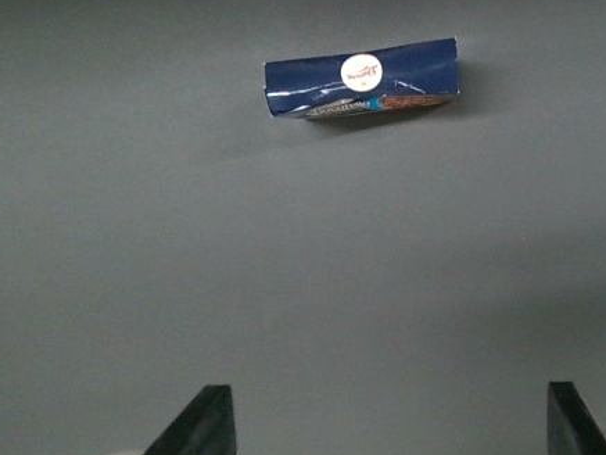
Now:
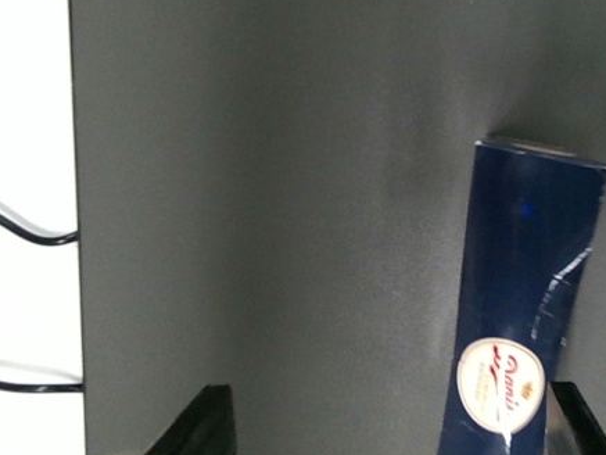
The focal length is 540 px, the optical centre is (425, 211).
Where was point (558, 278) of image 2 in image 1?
moved
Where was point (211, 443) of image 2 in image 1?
on the gripper
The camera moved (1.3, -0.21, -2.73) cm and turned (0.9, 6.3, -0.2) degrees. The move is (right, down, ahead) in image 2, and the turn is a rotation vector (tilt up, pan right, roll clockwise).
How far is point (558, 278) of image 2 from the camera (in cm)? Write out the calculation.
In image 1: it moved, so can't triangulate
Depth by eye ≈ 21.1 cm
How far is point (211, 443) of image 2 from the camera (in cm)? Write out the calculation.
In image 1: it moves with the camera, so can't triangulate
Depth by eye ≈ 13.3 cm
